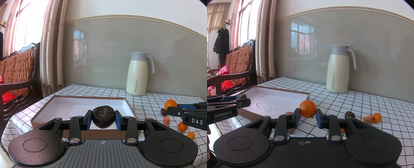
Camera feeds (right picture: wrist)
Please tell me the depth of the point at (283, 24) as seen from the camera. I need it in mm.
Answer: I'd say 714 mm.
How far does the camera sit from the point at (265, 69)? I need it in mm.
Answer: The depth is 813 mm.
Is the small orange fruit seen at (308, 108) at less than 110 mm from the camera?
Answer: No.
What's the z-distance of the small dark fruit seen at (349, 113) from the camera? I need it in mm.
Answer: Roughly 312 mm from the viewpoint.
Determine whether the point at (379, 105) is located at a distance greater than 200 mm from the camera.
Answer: Yes.
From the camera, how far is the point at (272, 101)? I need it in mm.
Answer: Looks like 428 mm.
